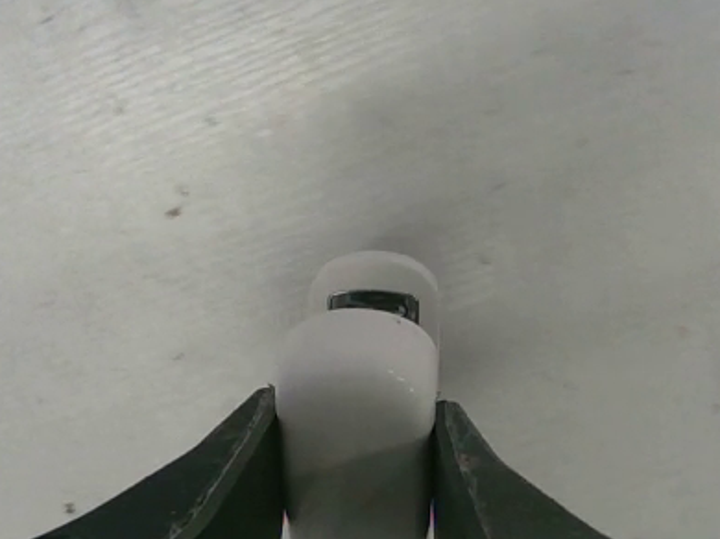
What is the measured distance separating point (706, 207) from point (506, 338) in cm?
6.3

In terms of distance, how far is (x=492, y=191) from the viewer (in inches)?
7.58

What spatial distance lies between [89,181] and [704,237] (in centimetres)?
16.4

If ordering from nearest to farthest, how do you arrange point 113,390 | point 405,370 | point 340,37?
1. point 405,370
2. point 340,37
3. point 113,390

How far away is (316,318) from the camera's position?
13.0cm

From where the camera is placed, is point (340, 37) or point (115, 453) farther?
point (115, 453)

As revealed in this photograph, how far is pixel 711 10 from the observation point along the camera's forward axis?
182 mm

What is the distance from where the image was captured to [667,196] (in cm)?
19.2

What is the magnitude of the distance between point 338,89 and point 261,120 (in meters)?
0.021

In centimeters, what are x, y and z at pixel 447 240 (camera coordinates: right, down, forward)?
(2.4, -0.7, 19.6)

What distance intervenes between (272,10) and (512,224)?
0.081 m

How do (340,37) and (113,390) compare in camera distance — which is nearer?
(340,37)

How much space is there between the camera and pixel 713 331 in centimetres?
20.0

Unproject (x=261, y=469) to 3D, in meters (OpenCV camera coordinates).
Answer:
(-0.016, 0.032, 0.114)

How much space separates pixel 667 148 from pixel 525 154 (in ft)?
0.122

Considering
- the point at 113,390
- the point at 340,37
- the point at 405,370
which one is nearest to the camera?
the point at 405,370

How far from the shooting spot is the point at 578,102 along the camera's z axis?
187 mm

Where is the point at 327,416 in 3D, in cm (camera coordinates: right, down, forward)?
(-0.5, 2.5, 12.2)

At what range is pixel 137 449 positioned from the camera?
0.211m

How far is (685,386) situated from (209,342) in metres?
0.136

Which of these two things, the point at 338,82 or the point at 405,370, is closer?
the point at 405,370

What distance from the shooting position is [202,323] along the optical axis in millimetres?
202

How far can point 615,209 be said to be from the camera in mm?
193
